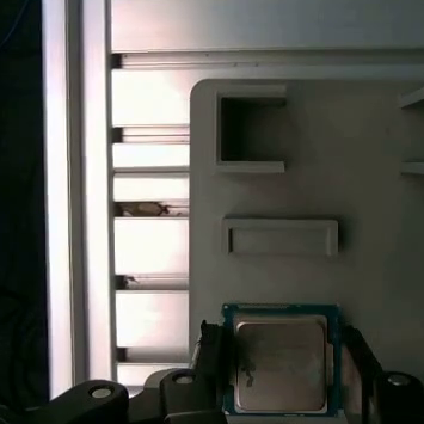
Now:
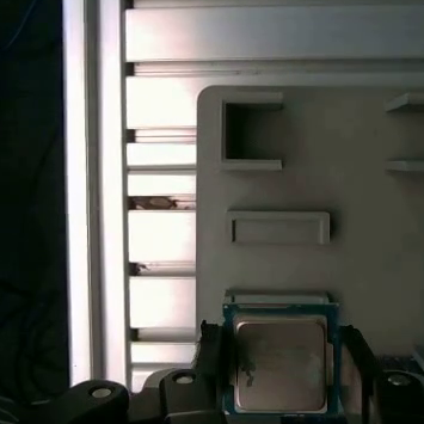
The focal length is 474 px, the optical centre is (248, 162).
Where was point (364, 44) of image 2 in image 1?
[376, 33]
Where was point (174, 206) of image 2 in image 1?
[166, 212]
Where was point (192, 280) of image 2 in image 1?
[185, 294]
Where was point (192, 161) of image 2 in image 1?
[185, 163]
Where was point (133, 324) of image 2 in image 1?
[119, 342]
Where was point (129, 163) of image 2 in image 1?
[115, 165]
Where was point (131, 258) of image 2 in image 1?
[118, 270]
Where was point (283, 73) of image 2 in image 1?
[286, 65]
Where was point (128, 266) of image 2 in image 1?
[114, 278]
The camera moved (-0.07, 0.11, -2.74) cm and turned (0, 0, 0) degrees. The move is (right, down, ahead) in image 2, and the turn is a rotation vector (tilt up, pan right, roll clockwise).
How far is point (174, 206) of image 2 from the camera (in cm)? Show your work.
In image 1: (166, 212)
Lens distortion: small
Corrected for the turn = (166, 212) rotated by (0, 0, 0) degrees = (166, 212)
Parallax in x = 166 - 174 = -8 px, too small to triangulate
Estimated depth ≈ 28.3 cm
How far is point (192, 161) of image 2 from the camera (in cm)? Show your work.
In image 1: (185, 163)
Lens distortion: small
Corrected for the turn = (185, 163) rotated by (0, 0, 0) degrees = (185, 163)
Parallax in x = 185 - 192 = -7 px, too small to triangulate
Estimated depth ≈ 28.1 cm
